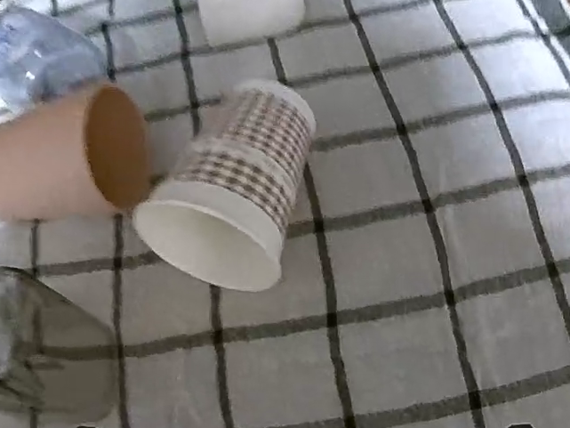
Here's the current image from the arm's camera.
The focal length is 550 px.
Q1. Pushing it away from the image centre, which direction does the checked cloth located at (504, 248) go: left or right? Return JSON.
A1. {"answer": "right"}

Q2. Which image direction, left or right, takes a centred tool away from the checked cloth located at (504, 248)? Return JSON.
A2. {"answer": "left"}

